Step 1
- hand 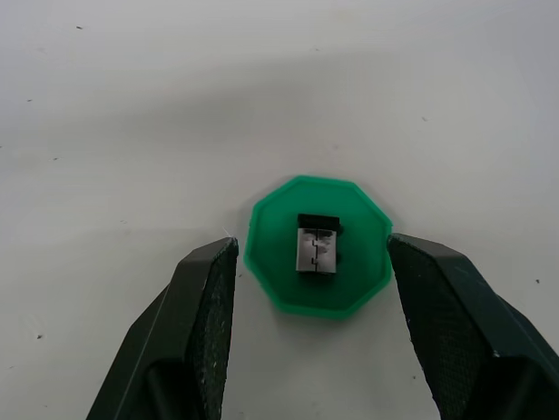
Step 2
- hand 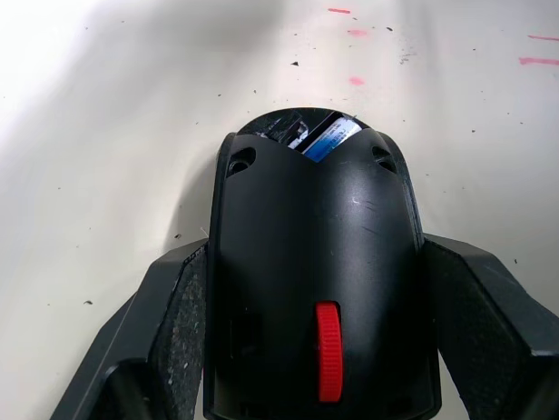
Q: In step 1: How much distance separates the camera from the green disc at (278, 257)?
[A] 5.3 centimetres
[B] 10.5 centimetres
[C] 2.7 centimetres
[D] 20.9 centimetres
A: [B] 10.5 centimetres
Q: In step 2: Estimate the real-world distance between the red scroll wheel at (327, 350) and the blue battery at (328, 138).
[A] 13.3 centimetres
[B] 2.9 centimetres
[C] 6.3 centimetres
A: [C] 6.3 centimetres
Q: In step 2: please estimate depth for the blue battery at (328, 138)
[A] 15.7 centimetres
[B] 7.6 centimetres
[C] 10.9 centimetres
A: [C] 10.9 centimetres
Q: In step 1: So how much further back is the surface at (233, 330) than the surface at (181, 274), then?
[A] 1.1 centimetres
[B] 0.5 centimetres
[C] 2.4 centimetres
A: [C] 2.4 centimetres
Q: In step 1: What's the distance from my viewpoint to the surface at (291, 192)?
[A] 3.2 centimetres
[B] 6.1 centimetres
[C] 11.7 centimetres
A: [C] 11.7 centimetres
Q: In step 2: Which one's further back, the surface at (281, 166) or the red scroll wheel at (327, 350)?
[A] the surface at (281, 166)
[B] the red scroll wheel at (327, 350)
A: [A] the surface at (281, 166)
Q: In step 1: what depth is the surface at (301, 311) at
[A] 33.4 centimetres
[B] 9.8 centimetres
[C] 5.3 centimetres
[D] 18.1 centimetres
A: [B] 9.8 centimetres
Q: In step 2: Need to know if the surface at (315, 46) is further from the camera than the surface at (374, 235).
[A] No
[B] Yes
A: [B] Yes
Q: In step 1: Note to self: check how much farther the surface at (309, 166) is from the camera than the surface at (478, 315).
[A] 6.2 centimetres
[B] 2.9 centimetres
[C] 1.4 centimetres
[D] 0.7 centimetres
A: [A] 6.2 centimetres
